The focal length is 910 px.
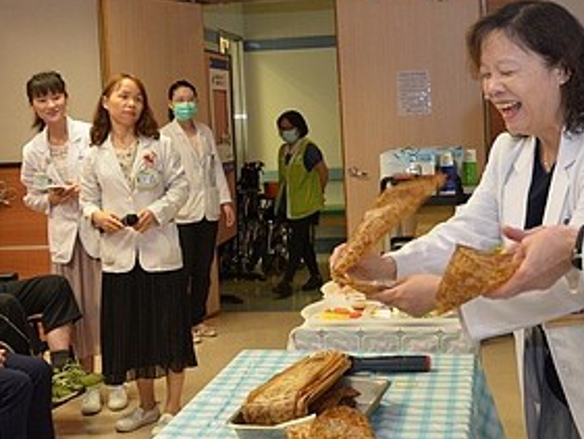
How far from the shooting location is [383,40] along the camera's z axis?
5899 millimetres

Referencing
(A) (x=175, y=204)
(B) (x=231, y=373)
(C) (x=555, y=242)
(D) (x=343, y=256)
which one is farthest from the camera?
(A) (x=175, y=204)

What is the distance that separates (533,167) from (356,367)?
23.2 inches

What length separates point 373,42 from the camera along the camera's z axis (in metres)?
5.92

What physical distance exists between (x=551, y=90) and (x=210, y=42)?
21.4 ft

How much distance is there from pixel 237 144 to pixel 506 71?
7884 mm

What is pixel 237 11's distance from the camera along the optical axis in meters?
9.34

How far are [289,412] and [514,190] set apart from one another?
0.69m

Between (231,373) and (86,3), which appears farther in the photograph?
(86,3)

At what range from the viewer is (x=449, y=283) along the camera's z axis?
4.36 feet

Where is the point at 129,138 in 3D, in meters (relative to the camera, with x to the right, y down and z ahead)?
(-0.69, -0.35, 3.95)

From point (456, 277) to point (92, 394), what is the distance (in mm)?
3254

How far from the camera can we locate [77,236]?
436cm

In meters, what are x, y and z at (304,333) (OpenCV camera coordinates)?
(0.04, 0.33, 2.67)

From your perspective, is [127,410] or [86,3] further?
[86,3]

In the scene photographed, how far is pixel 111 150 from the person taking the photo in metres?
3.90

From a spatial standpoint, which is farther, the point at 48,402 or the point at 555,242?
the point at 48,402

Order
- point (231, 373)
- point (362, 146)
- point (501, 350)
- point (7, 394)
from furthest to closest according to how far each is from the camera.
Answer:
point (362, 146) → point (501, 350) → point (7, 394) → point (231, 373)

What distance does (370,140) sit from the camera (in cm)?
599

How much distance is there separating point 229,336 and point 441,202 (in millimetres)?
1544

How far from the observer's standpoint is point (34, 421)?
3376mm

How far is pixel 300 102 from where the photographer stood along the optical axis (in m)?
9.55

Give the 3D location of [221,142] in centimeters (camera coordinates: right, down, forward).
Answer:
(-53, -58, 690)
